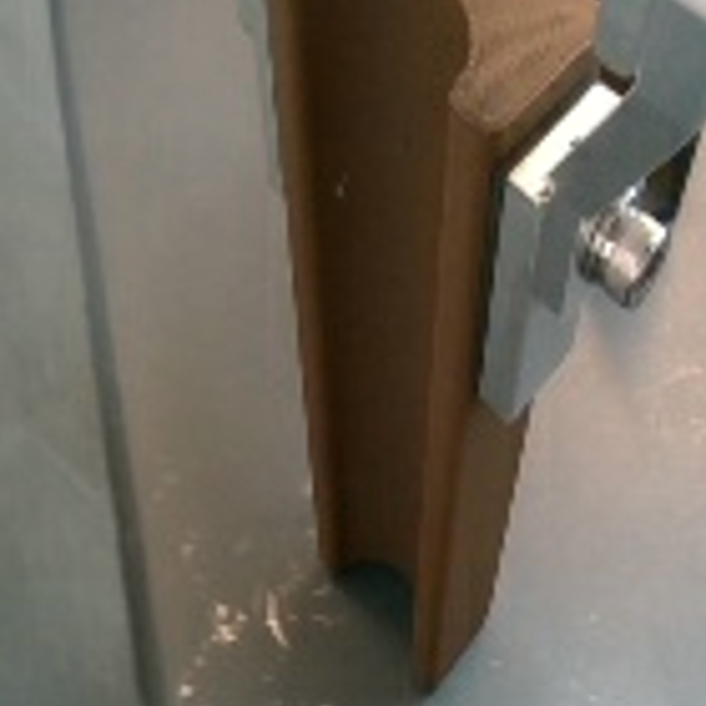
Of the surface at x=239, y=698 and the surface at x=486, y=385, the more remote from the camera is the surface at x=239, y=698.
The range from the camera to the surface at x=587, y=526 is 245 millimeters.
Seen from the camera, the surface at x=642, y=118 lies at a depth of 100 millimeters.
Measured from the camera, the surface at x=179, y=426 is 270 millimeters away.
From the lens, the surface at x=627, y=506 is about 248 millimeters away.
